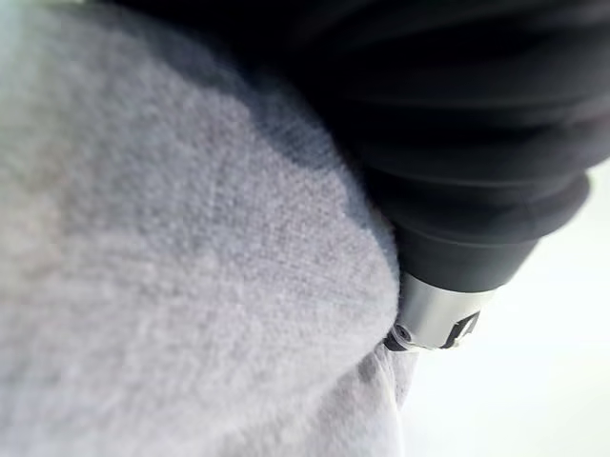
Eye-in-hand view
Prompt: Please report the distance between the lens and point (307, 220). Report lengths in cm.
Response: 6.2 centimeters

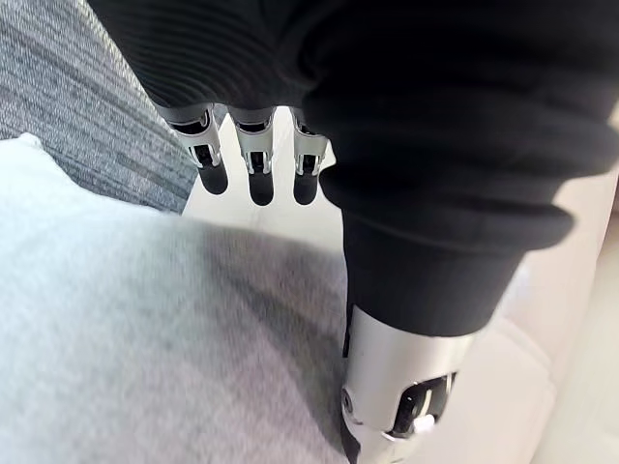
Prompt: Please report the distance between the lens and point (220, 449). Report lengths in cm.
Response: 7.6 centimeters

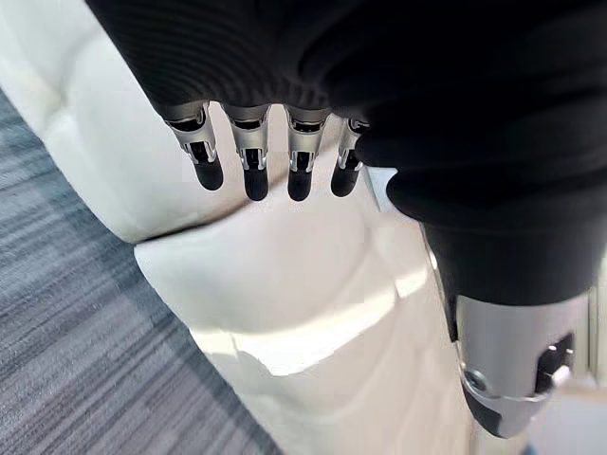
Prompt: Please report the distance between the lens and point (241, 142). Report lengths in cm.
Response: 15.3 centimeters

